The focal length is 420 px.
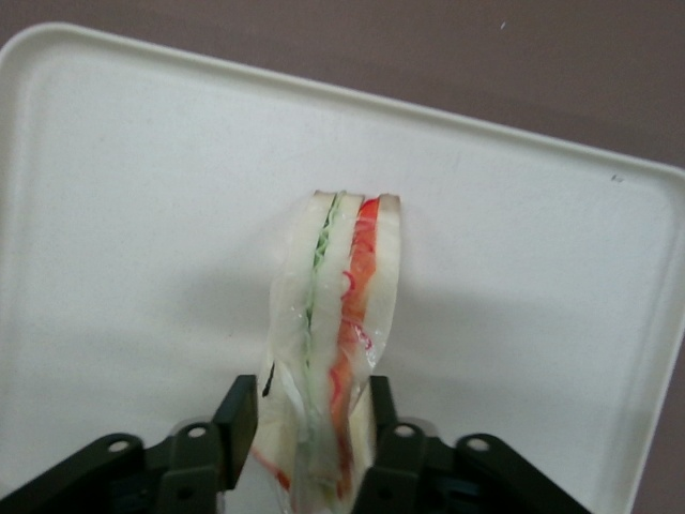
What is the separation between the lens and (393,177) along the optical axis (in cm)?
22.3

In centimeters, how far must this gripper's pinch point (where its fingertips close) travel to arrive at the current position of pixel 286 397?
2.2

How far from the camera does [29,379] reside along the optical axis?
0.223 metres

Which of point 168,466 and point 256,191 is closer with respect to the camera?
point 168,466

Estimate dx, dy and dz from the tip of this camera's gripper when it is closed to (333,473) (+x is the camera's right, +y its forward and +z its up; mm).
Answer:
(7, 9, -36)

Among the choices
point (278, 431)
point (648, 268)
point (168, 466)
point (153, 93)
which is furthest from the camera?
point (648, 268)

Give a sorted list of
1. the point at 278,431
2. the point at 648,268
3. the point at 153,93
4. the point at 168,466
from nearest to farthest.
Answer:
1. the point at 168,466
2. the point at 278,431
3. the point at 153,93
4. the point at 648,268

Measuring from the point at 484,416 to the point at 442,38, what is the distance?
0.695 ft

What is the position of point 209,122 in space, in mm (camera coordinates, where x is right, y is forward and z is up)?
(-70, 214, 72)

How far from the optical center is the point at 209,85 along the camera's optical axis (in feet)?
0.695

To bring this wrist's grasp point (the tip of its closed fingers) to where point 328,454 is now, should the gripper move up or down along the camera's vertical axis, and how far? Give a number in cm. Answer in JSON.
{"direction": "down", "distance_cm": 2.8}

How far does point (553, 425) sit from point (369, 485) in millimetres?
205

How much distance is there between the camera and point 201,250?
0.221 meters

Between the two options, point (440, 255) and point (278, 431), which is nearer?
point (278, 431)

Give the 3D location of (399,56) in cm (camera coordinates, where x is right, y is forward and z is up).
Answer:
(2.9, 21.8, 10.9)

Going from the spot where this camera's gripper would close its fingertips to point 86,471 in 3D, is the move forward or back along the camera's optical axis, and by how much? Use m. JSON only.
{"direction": "back", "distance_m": 0.065}

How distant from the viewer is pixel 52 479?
0.096 metres

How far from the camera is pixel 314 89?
0.703ft

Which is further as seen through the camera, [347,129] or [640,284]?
[640,284]

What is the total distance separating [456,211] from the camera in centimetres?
22.8

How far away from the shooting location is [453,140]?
223 millimetres

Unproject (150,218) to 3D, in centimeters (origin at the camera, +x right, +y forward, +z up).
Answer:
(-10.2, 21.7, 2.3)

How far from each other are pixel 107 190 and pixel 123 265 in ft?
0.130

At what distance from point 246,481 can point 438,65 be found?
9.99 inches

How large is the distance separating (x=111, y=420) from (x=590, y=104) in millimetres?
317

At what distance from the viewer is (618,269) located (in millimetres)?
238

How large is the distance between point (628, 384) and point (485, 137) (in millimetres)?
171
